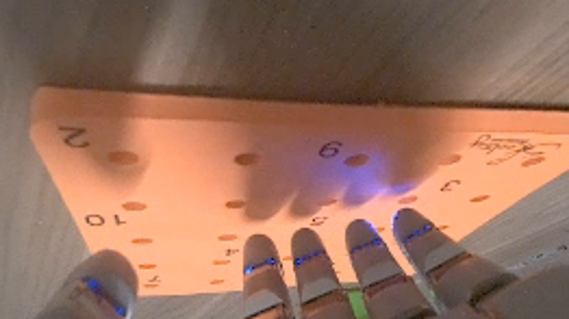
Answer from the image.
Q1. Please determine how far apart the surface at (x=376, y=81) and the surface at (x=396, y=37) are. Report lengths in cm.
A1. 1.9 centimeters.

Q2. If I'm looking through this camera, how far away is the surface at (x=474, y=105), in cm?
A2. 17.3 centimeters.

Q3. Estimate the distance from the camera to the surface at (x=407, y=107). Report lengths in cm.
A3. 16.4 centimeters.

Q4. From the viewpoint of this shot, is the surface at (x=350, y=44) under 30 centimeters away? (Y/N)
A4. Y.

